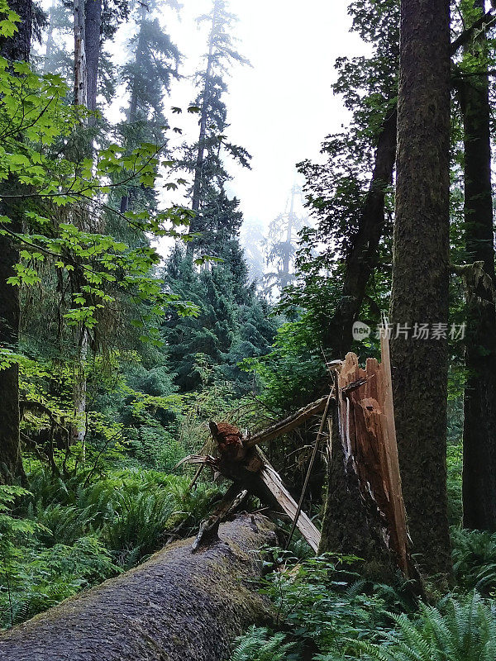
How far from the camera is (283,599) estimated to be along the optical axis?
9.43ft

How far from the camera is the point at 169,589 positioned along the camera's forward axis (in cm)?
267

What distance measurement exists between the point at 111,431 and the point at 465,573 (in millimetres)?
6639

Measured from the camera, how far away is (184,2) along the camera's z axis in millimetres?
42594

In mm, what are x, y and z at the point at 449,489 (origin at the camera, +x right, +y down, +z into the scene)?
(3993, 3157, 9648)

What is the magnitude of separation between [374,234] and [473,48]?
10.4 ft

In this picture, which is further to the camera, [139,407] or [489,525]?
[139,407]

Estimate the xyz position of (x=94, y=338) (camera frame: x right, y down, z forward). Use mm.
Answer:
(-2177, 112, 6906)

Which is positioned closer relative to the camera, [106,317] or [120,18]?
[106,317]

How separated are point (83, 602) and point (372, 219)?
8110 mm

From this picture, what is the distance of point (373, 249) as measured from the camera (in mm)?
8906

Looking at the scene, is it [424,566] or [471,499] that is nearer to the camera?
[424,566]

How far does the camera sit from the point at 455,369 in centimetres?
817

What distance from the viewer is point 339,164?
909 centimetres

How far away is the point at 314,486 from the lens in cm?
738

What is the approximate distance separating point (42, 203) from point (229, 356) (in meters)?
10.9

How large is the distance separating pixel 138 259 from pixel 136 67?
30.3 meters

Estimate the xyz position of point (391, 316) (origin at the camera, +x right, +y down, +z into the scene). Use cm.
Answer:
(153, -15, 517)

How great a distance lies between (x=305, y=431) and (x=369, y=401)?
10.6 ft

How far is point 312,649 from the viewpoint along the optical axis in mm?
2627

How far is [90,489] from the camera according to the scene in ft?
22.9

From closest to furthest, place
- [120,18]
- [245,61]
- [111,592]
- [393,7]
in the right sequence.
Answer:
[111,592] → [393,7] → [120,18] → [245,61]

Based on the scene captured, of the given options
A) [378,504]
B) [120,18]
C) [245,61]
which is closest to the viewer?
[378,504]
